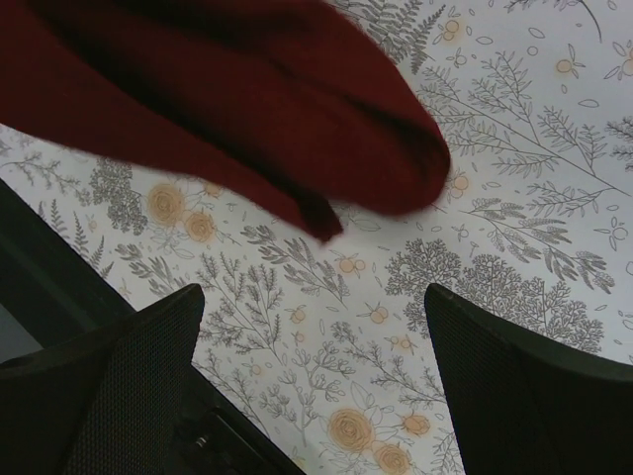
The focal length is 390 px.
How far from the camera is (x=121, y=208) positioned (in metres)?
0.376

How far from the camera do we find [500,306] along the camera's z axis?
0.282 m

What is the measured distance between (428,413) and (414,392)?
0.77 inches

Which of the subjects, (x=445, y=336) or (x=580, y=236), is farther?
(x=580, y=236)

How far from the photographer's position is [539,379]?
7.3cm

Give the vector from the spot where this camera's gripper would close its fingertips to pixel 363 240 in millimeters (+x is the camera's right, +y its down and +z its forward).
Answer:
(38, -20, 158)

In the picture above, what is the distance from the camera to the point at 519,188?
0.882ft

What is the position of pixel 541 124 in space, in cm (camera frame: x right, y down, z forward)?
(15.2, -8.0, 26.0)

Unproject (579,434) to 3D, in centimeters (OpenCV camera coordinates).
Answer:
(4.2, 3.1, 6.2)

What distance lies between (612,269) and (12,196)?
55.9 cm

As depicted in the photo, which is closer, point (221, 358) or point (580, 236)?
point (580, 236)

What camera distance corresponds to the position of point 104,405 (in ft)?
0.266

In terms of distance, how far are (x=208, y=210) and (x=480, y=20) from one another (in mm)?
257

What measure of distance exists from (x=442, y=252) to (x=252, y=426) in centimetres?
23.5

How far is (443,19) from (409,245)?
0.163 meters

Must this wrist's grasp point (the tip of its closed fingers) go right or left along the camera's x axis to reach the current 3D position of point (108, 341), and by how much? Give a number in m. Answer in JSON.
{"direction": "left", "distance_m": 0.047}

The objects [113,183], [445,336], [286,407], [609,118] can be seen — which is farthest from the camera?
[113,183]

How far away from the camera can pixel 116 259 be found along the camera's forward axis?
1.264 ft

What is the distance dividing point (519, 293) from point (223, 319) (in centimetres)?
24.6

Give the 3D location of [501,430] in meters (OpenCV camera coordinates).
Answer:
(0.042, 0.043, 0.088)

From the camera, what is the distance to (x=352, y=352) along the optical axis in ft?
1.051

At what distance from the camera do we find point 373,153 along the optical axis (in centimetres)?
28.5

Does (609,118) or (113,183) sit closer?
(609,118)

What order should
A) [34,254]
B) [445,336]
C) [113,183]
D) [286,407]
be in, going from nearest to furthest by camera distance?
[445,336], [286,407], [113,183], [34,254]

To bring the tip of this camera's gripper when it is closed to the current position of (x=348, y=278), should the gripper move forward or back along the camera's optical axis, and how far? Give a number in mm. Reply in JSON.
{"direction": "forward", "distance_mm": 165}

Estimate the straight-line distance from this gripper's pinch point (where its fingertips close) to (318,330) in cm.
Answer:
18.6

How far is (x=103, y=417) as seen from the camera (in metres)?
0.081
